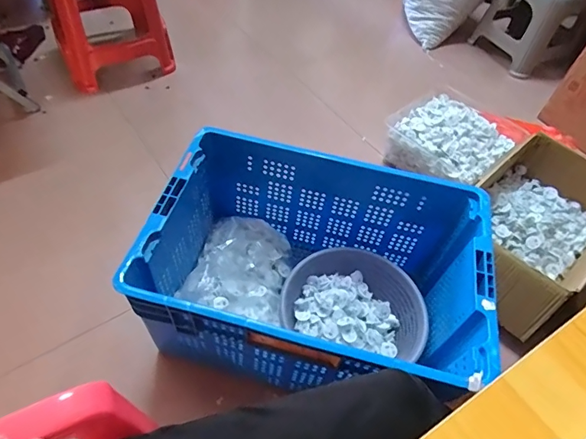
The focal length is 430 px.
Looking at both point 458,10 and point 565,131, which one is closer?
point 565,131

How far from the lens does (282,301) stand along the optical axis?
89.0 centimetres

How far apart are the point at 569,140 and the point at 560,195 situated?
0.290 metres

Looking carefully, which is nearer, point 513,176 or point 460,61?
point 513,176

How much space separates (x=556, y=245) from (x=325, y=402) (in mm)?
914

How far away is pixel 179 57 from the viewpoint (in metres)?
2.185

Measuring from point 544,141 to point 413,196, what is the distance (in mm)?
586

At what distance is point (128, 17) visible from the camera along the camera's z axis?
157.2 centimetres

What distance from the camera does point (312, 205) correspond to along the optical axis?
3.176 feet

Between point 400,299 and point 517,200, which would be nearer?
point 400,299

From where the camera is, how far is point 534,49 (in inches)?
63.13

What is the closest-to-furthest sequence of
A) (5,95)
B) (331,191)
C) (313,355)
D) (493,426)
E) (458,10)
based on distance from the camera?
(493,426) < (313,355) < (331,191) < (5,95) < (458,10)

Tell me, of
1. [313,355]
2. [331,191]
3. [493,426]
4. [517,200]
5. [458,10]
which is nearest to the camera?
[493,426]

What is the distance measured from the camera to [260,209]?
1.019 meters

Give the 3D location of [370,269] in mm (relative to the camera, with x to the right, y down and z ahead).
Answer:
(177, 114, 984)

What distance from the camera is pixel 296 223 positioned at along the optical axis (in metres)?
1.024

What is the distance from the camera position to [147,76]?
1.438 metres

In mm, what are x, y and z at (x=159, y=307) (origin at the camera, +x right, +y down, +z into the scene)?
(-208, 136, 656)

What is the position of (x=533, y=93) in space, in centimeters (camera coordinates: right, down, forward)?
(98.8, -51.9, 179.6)

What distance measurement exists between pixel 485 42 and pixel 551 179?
803mm

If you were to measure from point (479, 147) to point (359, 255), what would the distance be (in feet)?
1.617

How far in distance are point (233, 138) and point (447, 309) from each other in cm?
52.2

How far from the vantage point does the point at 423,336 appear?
840 mm
